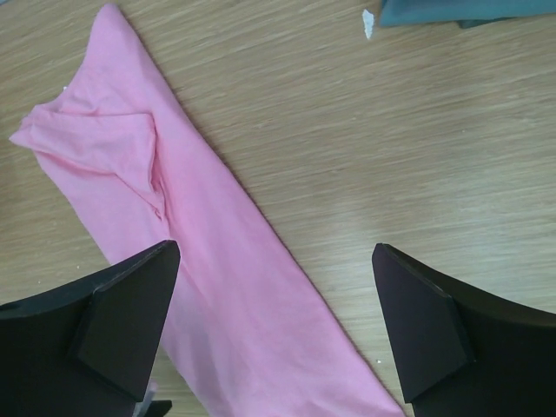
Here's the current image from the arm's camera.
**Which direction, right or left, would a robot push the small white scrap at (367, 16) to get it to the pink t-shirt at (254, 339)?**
left

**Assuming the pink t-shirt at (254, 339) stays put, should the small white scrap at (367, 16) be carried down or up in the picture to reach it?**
down

